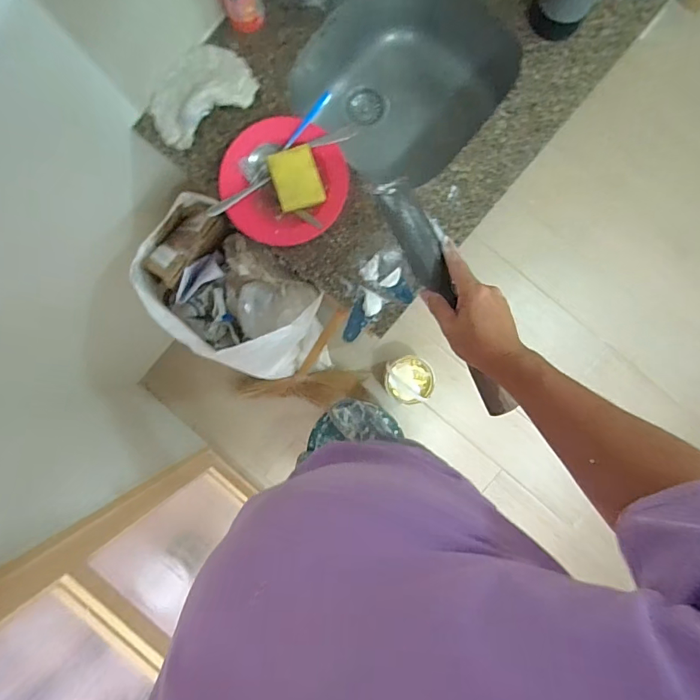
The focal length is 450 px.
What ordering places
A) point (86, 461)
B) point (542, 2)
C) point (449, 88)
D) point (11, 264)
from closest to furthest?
point (542, 2)
point (11, 264)
point (449, 88)
point (86, 461)

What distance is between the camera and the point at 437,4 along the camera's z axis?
0.849 meters

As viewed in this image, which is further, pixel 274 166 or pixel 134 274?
pixel 134 274

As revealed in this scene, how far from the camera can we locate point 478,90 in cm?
93.7

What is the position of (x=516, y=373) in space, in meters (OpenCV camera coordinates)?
(0.175, 0.024, 0.474)

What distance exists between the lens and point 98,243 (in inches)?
40.89

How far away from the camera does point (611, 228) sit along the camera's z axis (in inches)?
69.94

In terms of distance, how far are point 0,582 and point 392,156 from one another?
3.619ft

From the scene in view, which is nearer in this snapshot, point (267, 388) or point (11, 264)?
point (11, 264)

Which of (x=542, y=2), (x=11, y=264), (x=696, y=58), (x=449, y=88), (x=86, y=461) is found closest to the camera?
(x=542, y=2)

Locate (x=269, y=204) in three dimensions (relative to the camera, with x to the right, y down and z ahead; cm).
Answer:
(-14.0, -25.4, 78.5)

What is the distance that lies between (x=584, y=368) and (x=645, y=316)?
1.350ft

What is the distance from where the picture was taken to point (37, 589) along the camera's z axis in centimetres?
75.5

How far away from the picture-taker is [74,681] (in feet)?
3.861

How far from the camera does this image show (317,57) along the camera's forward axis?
928 millimetres

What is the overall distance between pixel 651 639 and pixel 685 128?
6.474ft

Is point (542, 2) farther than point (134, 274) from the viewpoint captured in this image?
No

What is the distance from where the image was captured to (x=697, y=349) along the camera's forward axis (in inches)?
70.13

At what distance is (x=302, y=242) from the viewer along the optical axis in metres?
0.778

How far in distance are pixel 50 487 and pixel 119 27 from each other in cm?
88.4

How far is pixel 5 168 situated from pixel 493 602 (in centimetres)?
95.7

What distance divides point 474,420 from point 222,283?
3.441 ft

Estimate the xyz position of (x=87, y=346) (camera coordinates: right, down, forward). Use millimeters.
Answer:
(-633, -9, 1088)
